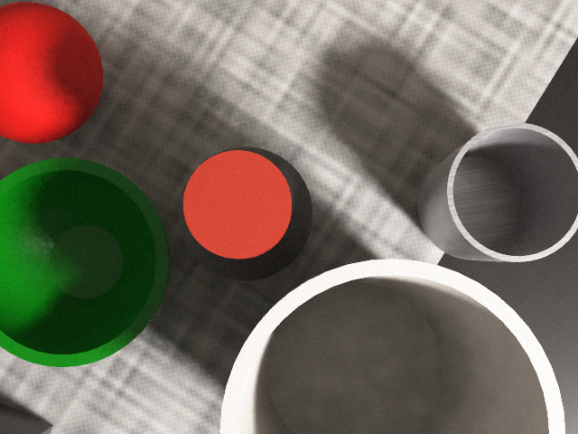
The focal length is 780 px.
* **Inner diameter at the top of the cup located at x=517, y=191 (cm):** 4.5 centimetres
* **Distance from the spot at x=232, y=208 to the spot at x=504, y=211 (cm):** 16.6 centimetres
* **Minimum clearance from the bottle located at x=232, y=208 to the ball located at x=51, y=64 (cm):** 5.9 centimetres
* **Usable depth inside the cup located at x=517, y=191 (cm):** 6.6 centimetres
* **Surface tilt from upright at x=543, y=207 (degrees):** 1°
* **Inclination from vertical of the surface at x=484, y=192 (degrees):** 90°
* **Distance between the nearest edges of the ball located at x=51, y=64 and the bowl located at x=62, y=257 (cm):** 0.9 centimetres
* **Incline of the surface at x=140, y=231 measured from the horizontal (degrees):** 52°
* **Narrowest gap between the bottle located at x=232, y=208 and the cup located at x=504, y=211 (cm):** 4.8 centimetres
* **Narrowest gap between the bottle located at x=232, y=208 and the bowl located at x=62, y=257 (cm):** 1.3 centimetres
